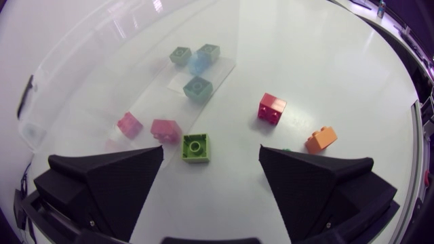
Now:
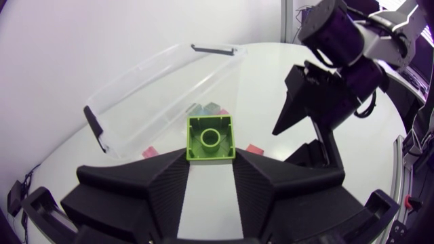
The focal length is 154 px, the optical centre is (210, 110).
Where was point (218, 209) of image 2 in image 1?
[227, 195]
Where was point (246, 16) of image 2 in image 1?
out of view
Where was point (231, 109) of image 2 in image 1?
[232, 48]
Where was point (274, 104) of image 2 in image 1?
[283, 45]
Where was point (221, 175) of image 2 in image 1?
[227, 143]
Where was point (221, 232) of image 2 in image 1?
[235, 227]
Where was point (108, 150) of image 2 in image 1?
[29, 133]
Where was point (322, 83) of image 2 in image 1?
moved
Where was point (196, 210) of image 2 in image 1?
[197, 198]
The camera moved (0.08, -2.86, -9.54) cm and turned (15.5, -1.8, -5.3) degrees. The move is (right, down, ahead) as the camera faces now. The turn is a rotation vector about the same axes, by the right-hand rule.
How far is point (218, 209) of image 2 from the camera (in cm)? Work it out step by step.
Same point in image 1: (227, 195)
Lens distortion: too large to triangulate
Depth by eye ≈ 22.3 cm
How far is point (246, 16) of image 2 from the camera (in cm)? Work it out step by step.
Same point in image 1: out of view, so can't triangulate
Depth by eye ≈ 80.7 cm
